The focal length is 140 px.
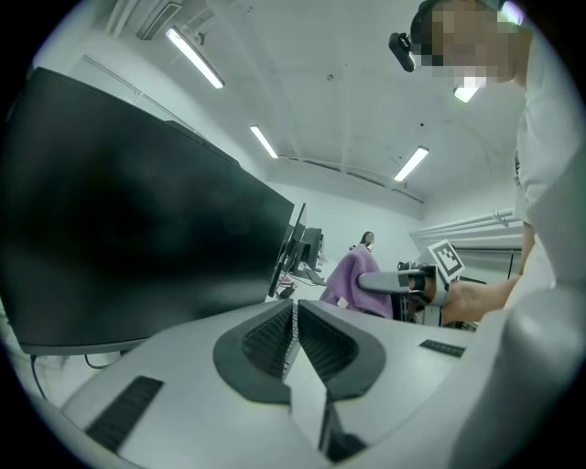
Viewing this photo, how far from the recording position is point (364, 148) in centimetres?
287.5

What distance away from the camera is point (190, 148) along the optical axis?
0.446 ft

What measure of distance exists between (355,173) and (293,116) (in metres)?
2.545

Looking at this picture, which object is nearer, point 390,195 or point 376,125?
point 376,125

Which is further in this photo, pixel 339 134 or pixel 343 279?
pixel 339 134

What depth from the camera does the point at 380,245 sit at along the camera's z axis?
3.681 m

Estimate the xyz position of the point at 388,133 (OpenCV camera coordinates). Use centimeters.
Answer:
(187.9, -201.7, 211.7)

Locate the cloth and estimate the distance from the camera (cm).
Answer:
(352, 280), 20.0 cm

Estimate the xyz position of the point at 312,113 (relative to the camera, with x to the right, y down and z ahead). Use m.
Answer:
(0.369, -2.587, 2.419)

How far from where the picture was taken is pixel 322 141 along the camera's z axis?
10.726 ft

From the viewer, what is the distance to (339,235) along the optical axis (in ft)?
13.078

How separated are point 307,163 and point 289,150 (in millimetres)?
757

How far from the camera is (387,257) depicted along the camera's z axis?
3.585m

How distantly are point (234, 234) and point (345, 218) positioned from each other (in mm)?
4121

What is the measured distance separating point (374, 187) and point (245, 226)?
15.440 feet

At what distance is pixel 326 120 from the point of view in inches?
99.27

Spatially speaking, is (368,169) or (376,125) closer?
(376,125)

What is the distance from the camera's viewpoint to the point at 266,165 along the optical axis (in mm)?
4475
